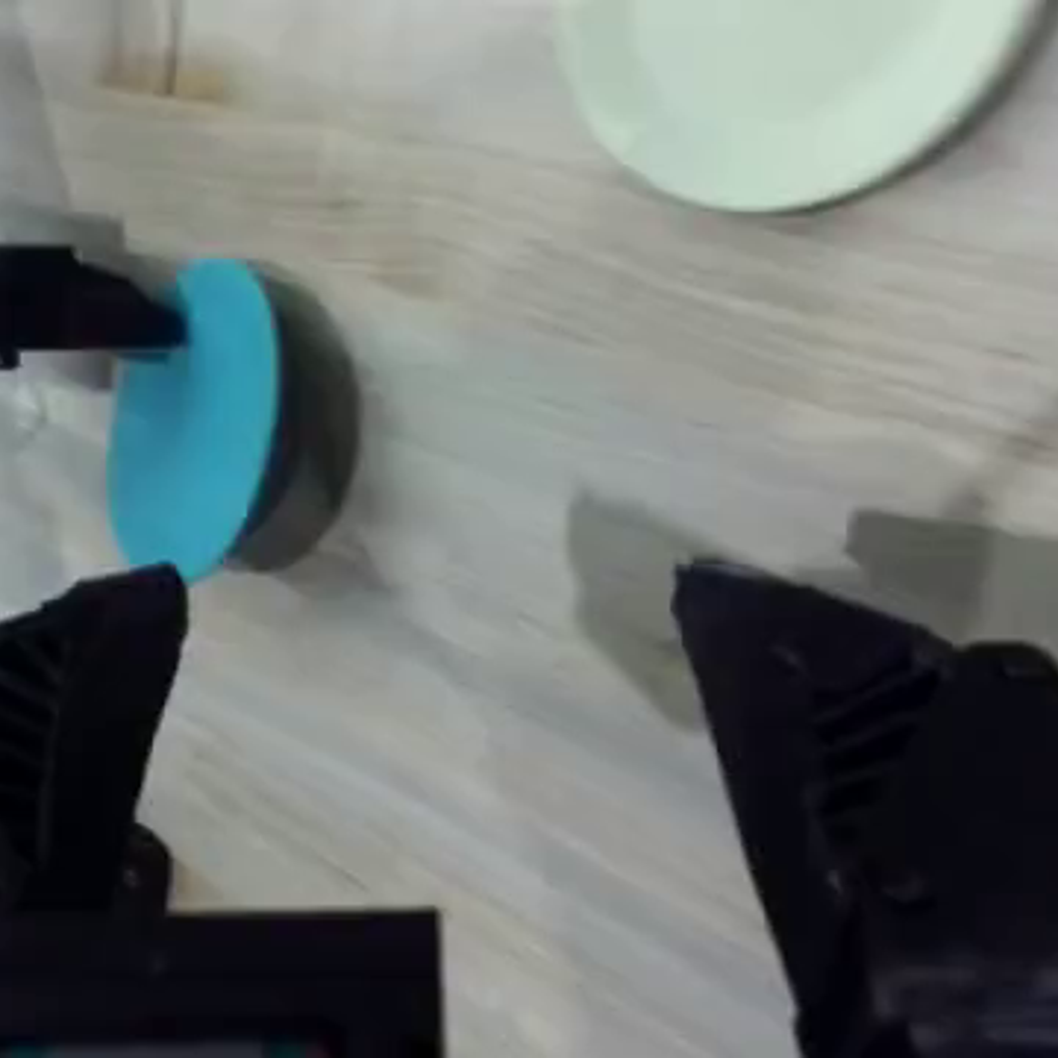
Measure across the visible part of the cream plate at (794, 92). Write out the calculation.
True size ~ 9.7 cm
Opposite edges: (577, 107), (983, 107)
Apparent size = 983 - 577 = 406 px
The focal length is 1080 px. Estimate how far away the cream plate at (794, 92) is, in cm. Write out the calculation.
Depth = focal length * true size / apparent size = 1080 * 9.7 / 406 = 25.8 cm
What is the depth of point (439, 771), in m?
0.349
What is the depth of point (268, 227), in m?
0.364
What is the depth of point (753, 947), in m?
0.291
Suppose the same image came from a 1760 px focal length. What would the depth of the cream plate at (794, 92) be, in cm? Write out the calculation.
Depth = focal length * true size / apparent size = 1760 * 9.7 / 406 = 42.0 cm
